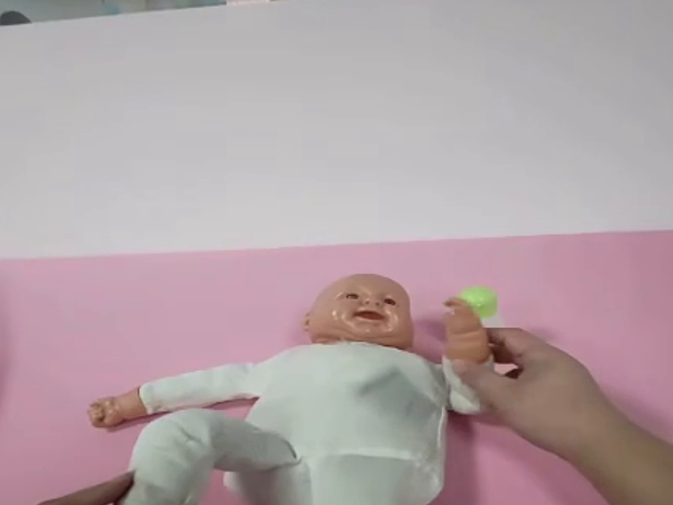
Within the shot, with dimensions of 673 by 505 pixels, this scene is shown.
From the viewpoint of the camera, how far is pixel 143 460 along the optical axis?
0.29 meters

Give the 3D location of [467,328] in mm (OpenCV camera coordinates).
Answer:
(103, 82, 388)

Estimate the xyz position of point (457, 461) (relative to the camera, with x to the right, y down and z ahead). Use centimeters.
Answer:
(9.8, 22.5, 38.3)

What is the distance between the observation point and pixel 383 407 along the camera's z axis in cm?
38.0

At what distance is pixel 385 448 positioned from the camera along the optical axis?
33.5 cm

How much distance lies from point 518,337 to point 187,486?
0.27m

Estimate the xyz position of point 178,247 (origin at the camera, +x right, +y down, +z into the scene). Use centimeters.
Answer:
(-30.5, -0.6, 99.2)

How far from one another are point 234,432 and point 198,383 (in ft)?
0.54

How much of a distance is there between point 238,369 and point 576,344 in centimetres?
36.8

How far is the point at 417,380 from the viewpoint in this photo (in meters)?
0.42

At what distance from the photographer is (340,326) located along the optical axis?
46.4 cm

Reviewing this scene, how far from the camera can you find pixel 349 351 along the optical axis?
44.9 centimetres

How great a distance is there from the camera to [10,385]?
22.48 inches

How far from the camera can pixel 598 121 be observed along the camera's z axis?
1185mm

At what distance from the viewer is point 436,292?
0.70 metres
